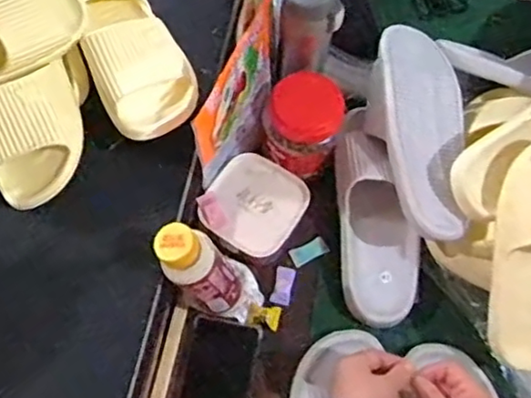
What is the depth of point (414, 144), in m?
0.712
